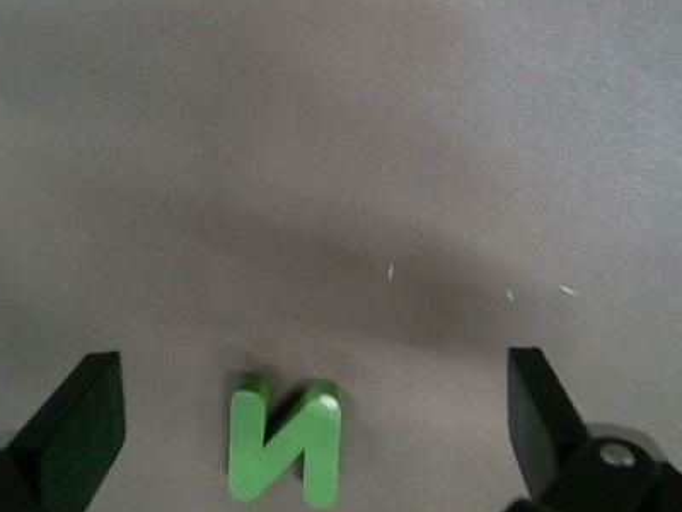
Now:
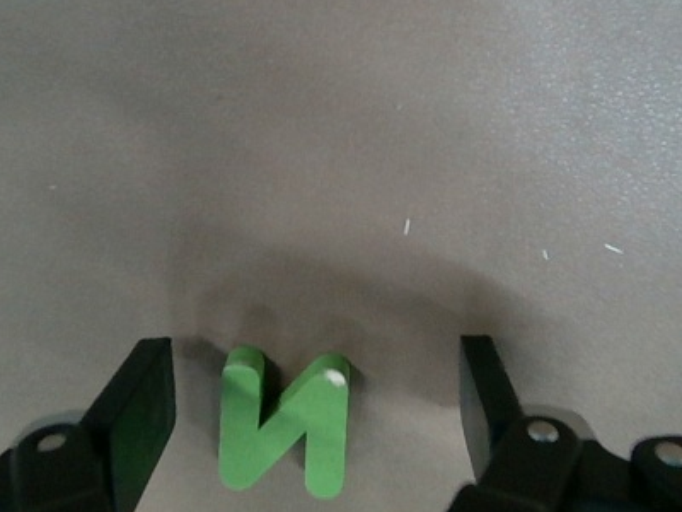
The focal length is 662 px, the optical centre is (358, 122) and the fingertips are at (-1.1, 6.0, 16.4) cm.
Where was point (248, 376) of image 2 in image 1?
[254, 400]
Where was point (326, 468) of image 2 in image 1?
[322, 482]
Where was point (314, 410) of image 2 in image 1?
[311, 431]
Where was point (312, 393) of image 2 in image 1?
[310, 416]
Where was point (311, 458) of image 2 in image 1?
[308, 473]
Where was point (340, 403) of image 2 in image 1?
[334, 425]
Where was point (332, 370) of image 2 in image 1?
[327, 396]
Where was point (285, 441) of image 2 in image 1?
[286, 458]
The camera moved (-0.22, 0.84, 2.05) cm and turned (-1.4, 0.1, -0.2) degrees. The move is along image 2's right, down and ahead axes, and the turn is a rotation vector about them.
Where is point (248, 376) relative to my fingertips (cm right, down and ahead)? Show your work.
Match in image 1: (254, 400)
Lens distortion: small
Without the rotation = (254, 400) rotated by (1.4, -0.1, 0.2) degrees = (253, 381)
Disparity in x = 253 - 248 = 5 px, too small to triangulate
Depth by eye ≈ 14.9 cm
Right of the camera = (x - centre x) × depth / focal length = (248 - 358) × 14.9 / 662 = -2.5 cm
Down from the camera = (y - centre y) × depth / focal length = (376 - 122) × 14.9 / 662 = 5.7 cm
From the fingertips = (right, down, depth) - fingertips = (-2.5, 5.7, 14.9) - (-1.1, 6.0, 16.4) = (-1.4, -0.3, -1.5) cm
If I closed now, would that point be between the fingertips? yes
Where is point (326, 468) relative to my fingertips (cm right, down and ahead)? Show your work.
Match in image 1: (322, 482)
Lens distortion: small, but there's too little parallax to triangulate reliably
Depth by eye ≈ 15.2 cm
Right of the camera = (x - centre x) × depth / focal length = (326 - 358) × 15.2 / 662 = -0.7 cm
Down from the camera = (y - centre y) × depth / focal length = (468 - 122) × 15.2 / 662 = 7.9 cm
From the fingertips = (right, down, depth) - fingertips = (-0.7, 7.9, 15.2) - (-1.1, 6.0, 16.4) = (0.4, 1.9, -1.2) cm
If I closed now, would that point be between the fingertips? no
